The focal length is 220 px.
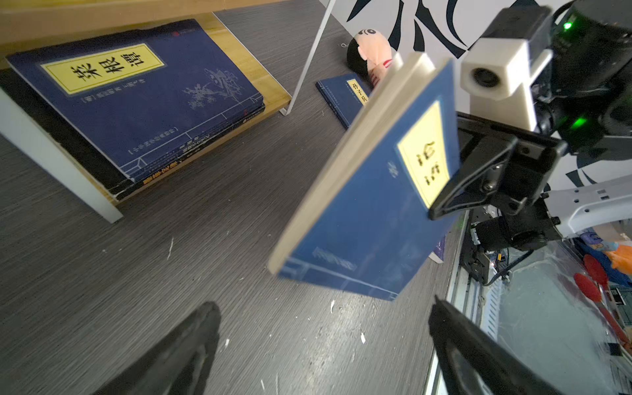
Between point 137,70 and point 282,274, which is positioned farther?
point 137,70

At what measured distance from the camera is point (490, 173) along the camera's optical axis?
180mm

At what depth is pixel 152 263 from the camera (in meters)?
0.24

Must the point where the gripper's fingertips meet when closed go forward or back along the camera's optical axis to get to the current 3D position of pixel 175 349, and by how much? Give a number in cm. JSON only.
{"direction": "back", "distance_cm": 3.3}

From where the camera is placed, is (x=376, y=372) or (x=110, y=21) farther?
(x=376, y=372)

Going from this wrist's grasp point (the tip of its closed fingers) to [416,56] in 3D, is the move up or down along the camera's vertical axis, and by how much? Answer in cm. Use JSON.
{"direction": "up", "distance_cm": 10.4}

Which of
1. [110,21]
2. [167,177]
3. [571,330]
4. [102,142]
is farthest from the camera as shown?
[571,330]

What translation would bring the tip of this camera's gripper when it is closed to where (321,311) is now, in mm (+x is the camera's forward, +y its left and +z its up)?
(203, 2, -104)

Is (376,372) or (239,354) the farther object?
(376,372)

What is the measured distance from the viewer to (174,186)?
279mm

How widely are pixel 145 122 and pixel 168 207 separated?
94mm

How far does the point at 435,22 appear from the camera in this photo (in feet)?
1.96

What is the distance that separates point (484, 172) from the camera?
17.7 cm

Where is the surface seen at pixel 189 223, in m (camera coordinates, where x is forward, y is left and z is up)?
(0.270, 0.165, -0.040)

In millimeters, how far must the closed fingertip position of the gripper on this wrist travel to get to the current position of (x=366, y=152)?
72

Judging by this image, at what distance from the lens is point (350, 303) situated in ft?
1.05

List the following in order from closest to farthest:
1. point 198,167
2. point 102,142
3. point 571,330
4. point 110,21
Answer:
point 110,21, point 102,142, point 198,167, point 571,330

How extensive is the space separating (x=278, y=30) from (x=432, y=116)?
1.708ft

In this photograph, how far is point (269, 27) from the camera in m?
0.50

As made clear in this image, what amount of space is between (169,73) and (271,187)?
17.8 cm

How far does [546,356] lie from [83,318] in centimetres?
75.6

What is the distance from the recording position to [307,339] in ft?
0.91

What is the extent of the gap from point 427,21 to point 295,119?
49.4cm

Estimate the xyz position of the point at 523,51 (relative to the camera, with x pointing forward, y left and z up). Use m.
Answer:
(0.136, -0.123, 0.079)

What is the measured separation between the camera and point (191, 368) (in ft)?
0.25

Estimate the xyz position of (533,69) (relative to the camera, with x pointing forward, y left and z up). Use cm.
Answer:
(15.2, -14.4, 7.7)

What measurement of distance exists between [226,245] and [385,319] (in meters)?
0.25
